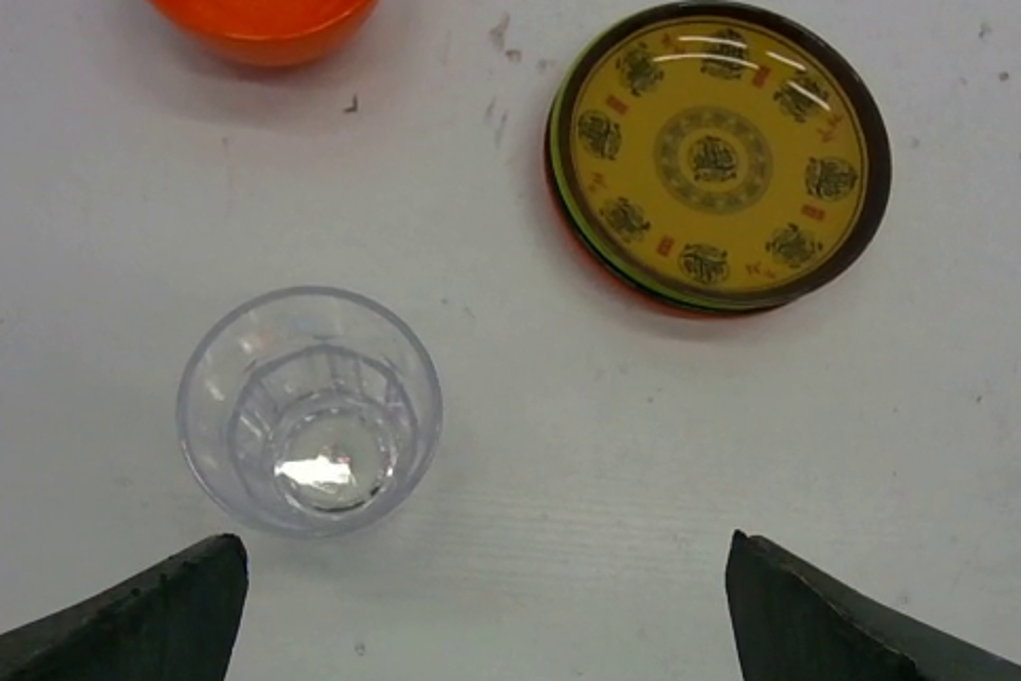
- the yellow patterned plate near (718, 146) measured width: 15 cm
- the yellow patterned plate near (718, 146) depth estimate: 38 cm
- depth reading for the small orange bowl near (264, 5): 36 cm
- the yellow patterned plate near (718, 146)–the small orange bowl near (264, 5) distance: 21 cm
